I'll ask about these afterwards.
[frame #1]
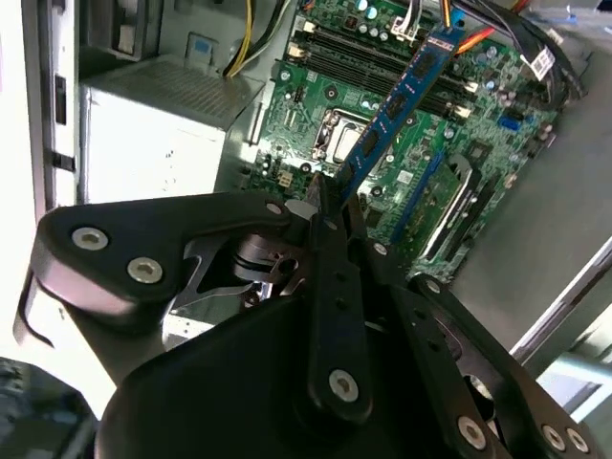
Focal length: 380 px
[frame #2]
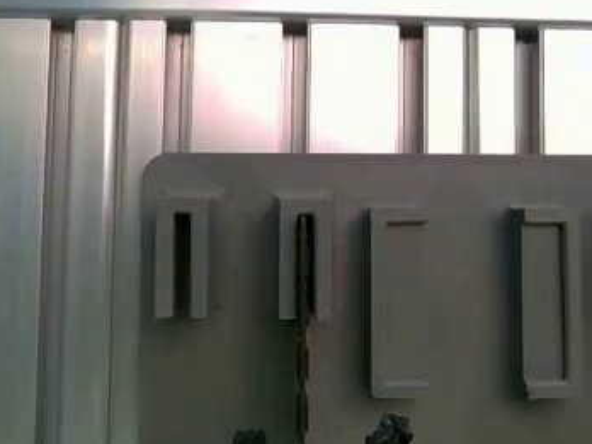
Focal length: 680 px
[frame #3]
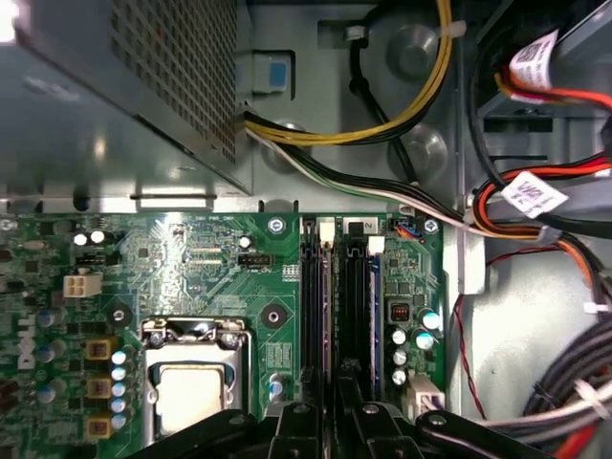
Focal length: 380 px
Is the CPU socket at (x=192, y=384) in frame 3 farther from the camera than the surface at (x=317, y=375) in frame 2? No.
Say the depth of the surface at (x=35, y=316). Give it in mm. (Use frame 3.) 183 millimetres.
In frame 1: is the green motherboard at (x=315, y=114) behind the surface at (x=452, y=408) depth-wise Yes.
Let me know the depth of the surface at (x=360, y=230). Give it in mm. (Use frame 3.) 162 millimetres.
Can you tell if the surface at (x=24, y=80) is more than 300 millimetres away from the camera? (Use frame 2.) No.
